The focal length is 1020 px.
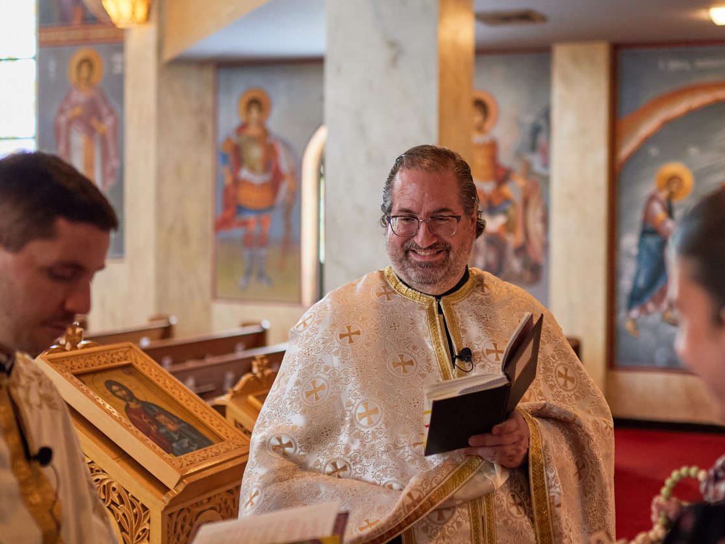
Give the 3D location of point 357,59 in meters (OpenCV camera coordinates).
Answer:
(-0.02, -1.16, 5.60)

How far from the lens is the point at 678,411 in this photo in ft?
32.5

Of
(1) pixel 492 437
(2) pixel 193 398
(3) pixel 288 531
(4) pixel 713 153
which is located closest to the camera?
(3) pixel 288 531

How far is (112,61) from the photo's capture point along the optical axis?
11688 millimetres

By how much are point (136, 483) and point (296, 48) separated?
7.88 m

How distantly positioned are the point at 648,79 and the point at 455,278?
7683mm

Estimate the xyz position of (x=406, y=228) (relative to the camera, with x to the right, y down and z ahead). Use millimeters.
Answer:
(123, -121, 2832)

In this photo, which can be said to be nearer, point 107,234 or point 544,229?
point 107,234

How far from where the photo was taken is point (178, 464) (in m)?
3.32

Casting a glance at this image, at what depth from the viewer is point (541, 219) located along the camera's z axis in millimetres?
10438

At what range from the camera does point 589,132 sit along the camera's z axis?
32.9ft

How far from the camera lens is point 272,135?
37.9ft

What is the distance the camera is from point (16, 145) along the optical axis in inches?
514

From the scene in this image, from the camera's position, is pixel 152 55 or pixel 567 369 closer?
pixel 567 369

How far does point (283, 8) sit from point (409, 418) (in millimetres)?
5961

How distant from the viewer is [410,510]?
261 centimetres

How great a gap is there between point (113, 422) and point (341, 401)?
0.87 meters

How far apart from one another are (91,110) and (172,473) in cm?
926

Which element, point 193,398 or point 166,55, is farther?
point 166,55

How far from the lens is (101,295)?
11.8 meters

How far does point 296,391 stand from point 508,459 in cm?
62

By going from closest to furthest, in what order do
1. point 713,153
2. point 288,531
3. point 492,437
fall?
point 288,531 < point 492,437 < point 713,153

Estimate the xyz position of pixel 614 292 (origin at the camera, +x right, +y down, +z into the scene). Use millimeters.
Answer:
(2533, 211, 10126)
